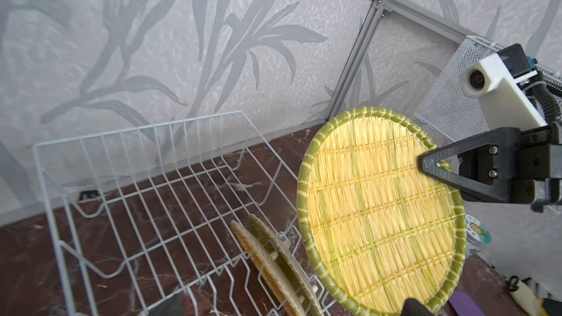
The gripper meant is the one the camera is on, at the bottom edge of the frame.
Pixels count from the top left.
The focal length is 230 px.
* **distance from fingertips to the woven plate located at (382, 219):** 14.7 cm
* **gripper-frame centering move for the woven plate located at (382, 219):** right 8.5 cm / down 4.0 cm
